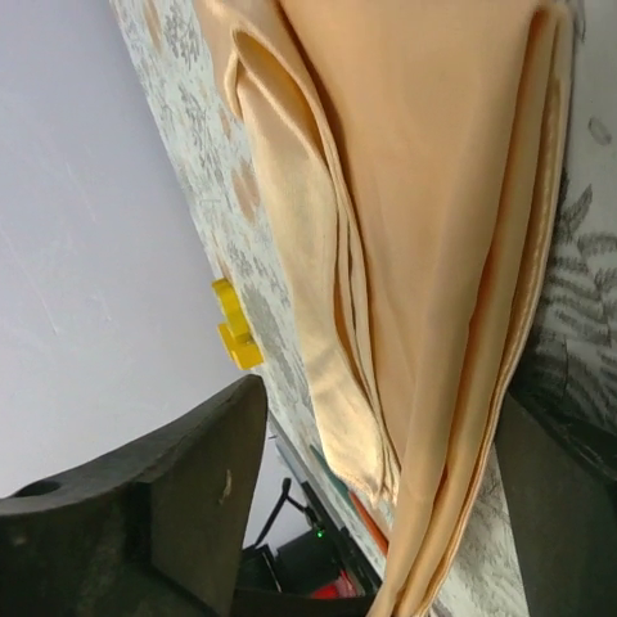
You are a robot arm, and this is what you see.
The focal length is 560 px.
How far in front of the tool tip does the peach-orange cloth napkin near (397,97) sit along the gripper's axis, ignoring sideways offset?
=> around 4.0 cm
